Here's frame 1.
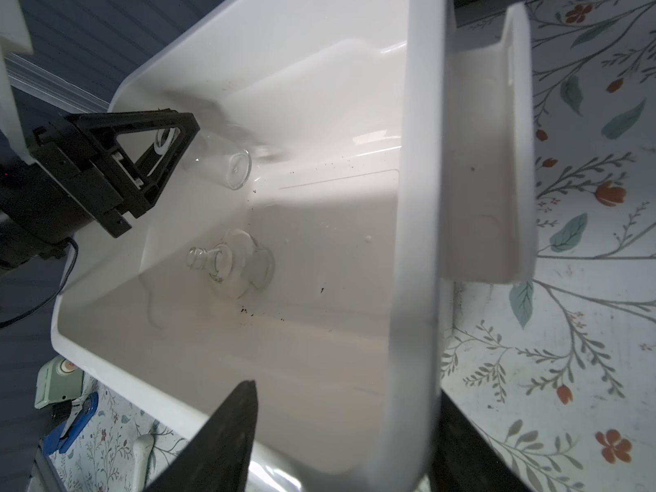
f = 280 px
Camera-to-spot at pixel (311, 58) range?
20 centimeters
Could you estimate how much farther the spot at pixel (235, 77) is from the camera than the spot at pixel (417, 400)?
16 centimeters
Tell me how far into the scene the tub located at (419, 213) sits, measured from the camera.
8 centimeters
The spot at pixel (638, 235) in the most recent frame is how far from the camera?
17 centimeters
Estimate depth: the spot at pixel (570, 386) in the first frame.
18 centimeters
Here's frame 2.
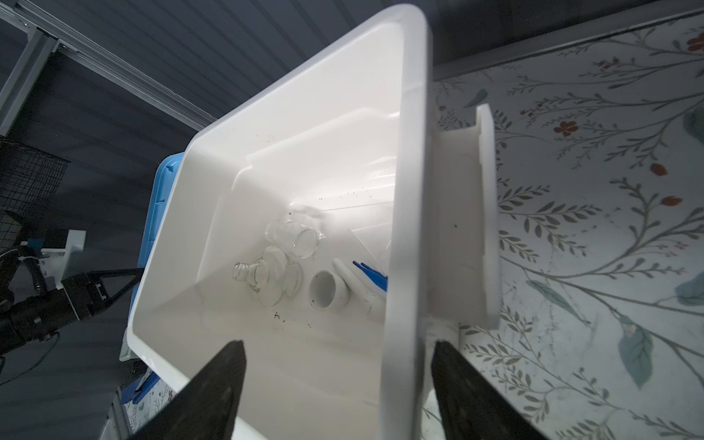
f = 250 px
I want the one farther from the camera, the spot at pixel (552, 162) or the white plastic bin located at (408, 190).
the spot at pixel (552, 162)
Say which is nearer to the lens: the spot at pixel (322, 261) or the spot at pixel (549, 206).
the spot at pixel (549, 206)
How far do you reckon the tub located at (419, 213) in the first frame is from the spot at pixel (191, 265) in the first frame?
29 centimeters
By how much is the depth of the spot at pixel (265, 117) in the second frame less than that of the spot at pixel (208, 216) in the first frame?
9 centimeters
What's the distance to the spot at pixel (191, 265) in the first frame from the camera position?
31 centimeters
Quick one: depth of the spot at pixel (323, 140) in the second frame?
27 centimeters
